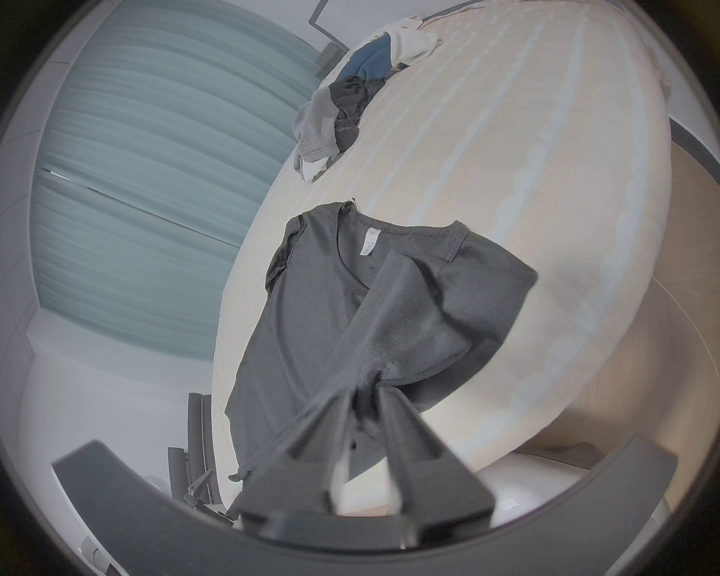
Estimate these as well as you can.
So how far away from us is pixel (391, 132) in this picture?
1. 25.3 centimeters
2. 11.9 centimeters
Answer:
1
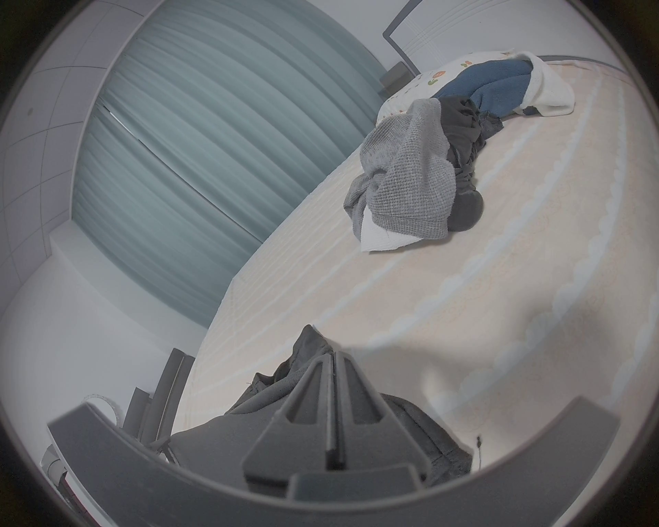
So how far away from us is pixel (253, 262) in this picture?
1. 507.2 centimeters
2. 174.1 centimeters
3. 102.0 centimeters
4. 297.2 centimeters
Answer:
3
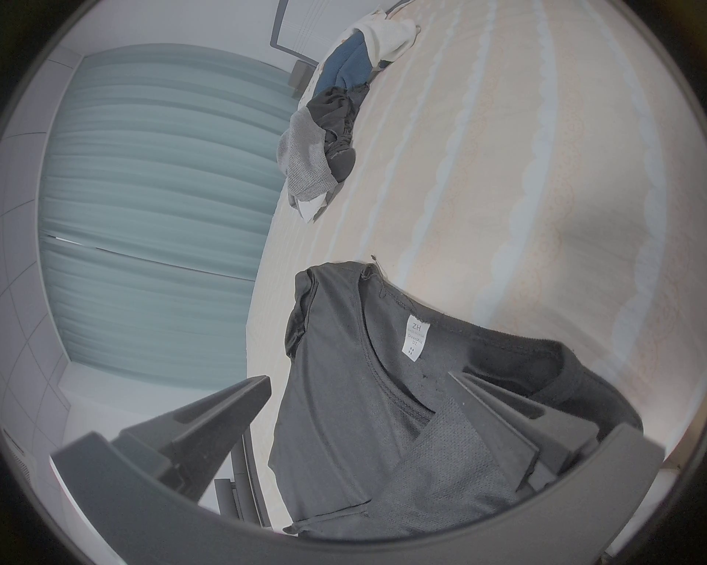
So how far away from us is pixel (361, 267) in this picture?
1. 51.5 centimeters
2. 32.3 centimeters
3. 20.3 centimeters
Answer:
3
